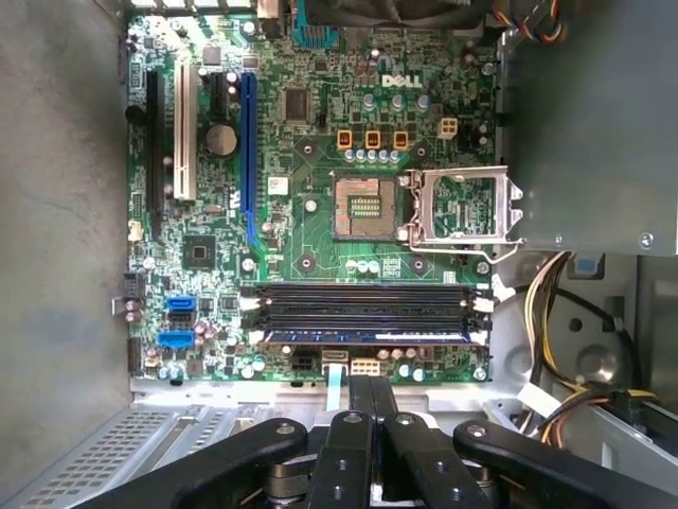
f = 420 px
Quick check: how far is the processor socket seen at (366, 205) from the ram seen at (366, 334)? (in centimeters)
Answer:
Just about 8.5 cm.
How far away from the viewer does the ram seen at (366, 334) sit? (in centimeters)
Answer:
I'd say 27.2 cm.
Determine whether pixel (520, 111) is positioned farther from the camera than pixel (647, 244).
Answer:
yes
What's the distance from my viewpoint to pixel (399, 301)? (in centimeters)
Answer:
Close to 27.9 cm.
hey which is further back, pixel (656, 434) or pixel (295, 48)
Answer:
Probably pixel (295, 48).
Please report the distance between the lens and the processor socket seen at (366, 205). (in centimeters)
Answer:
It's roughly 28.0 cm from the lens.
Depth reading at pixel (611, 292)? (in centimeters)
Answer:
29.4 cm or so.
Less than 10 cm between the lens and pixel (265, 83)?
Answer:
no
